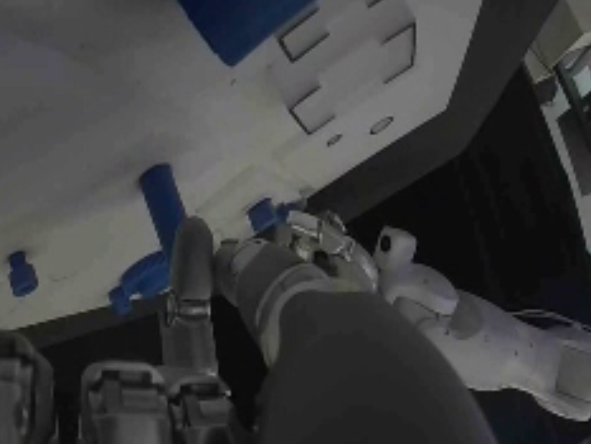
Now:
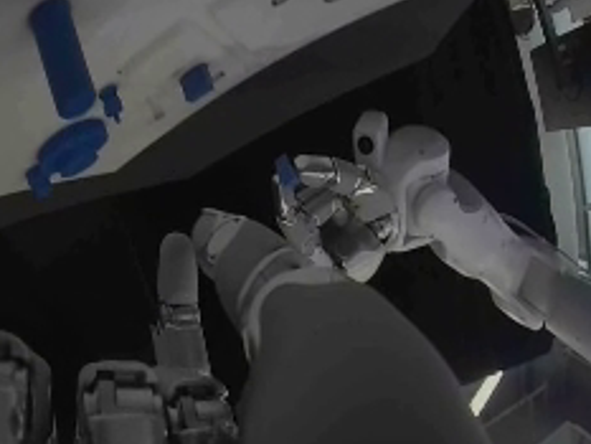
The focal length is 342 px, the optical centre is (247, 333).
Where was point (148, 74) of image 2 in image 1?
[222, 210]
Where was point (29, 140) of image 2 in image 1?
[116, 268]
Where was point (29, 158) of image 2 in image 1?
[113, 281]
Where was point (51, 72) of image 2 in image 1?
[160, 227]
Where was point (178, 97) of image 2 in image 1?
[246, 227]
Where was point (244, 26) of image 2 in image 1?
[303, 164]
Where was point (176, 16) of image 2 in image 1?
[248, 164]
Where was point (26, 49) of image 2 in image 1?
[132, 201]
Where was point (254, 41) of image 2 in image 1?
[311, 174]
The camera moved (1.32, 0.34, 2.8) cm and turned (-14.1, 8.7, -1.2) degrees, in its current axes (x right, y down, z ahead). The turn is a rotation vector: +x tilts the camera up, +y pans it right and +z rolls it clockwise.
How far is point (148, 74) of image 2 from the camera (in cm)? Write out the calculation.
In image 1: (222, 210)
Lens distortion: too large to triangulate
Estimated depth ≈ 21.6 cm
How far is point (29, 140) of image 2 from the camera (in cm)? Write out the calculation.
In image 1: (116, 268)
Lens distortion: too large to triangulate
Estimated depth ≈ 20.3 cm
